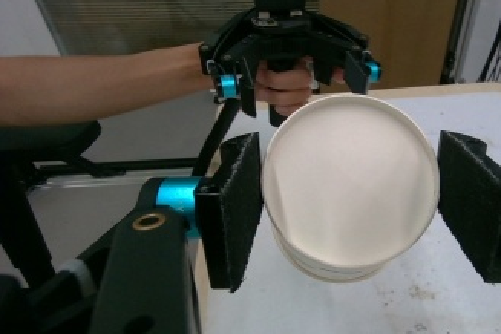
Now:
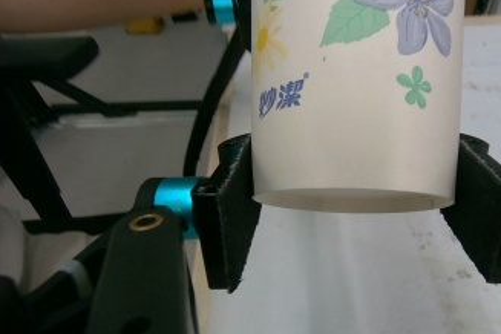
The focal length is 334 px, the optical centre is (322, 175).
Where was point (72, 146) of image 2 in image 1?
[59, 207]
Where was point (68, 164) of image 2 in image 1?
[53, 226]
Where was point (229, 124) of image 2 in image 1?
hidden
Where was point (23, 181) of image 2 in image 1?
[16, 250]
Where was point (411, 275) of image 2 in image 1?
[375, 330]
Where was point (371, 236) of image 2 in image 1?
[342, 296]
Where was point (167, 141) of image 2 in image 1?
hidden
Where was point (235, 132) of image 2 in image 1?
hidden
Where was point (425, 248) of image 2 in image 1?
[388, 305]
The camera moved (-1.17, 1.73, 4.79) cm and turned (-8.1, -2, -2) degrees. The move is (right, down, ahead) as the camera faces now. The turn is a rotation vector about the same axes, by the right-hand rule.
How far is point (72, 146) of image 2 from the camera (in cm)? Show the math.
Match in image 1: (59, 207)
Lens distortion: small
With the camera's turn undone = (59, 207) rotated by (8.1, 2, 2) degrees = (78, 151)
Disparity in x = 78 - 72 = 6 px, too small to triangulate
Depth by eye: about 138.3 cm
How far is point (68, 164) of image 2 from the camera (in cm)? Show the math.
Match in image 1: (53, 226)
Lens distortion: small
With the camera's turn undone = (53, 226) rotated by (8.1, 2, 2) degrees = (73, 169)
Disparity in x = 73 - 68 = 5 px, too small to triangulate
Depth by eye: about 130.0 cm
